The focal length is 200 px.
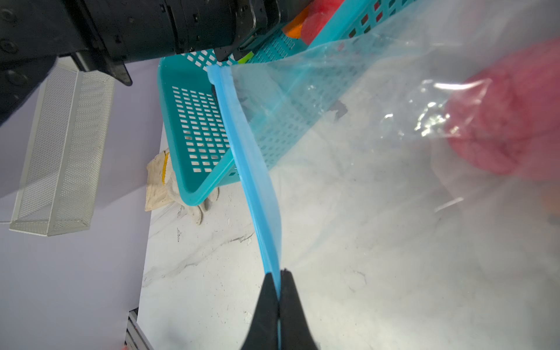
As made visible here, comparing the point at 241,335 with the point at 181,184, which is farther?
the point at 241,335

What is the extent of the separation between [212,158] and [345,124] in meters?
0.170

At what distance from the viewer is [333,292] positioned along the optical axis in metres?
0.201

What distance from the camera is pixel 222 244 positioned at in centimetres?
32.6

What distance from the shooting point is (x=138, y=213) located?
56.2 centimetres

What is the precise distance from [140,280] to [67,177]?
36.0 centimetres

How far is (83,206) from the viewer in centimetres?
38.3

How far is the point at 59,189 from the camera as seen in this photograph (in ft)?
1.109

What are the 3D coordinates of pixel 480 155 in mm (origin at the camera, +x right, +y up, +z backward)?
(151, 9, -145)

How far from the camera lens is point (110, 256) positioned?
51.6 centimetres

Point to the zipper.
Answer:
(251, 169)

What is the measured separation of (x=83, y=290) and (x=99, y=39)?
610 mm

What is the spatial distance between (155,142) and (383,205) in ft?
2.055

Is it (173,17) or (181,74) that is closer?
(173,17)

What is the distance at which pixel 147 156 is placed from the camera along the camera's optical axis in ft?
1.893

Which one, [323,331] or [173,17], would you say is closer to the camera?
[173,17]

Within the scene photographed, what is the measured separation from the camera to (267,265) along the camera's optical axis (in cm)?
8.0

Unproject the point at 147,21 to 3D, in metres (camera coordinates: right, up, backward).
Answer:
(-0.093, 0.099, -0.141)
